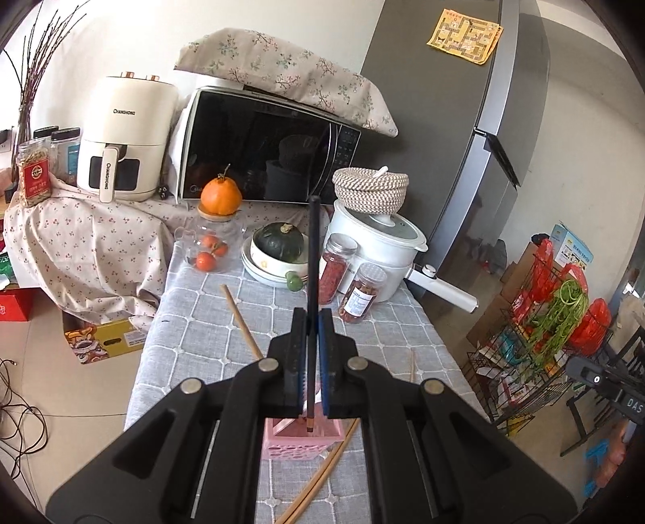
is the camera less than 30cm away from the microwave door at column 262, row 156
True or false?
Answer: False.
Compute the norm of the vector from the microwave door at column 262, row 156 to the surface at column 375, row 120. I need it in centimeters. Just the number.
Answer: 32.3
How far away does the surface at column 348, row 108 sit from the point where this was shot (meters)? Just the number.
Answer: 0.542
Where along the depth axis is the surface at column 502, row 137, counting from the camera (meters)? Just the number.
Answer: 0.495
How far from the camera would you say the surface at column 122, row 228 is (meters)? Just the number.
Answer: 0.426
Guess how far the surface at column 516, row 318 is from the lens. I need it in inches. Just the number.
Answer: 19.3
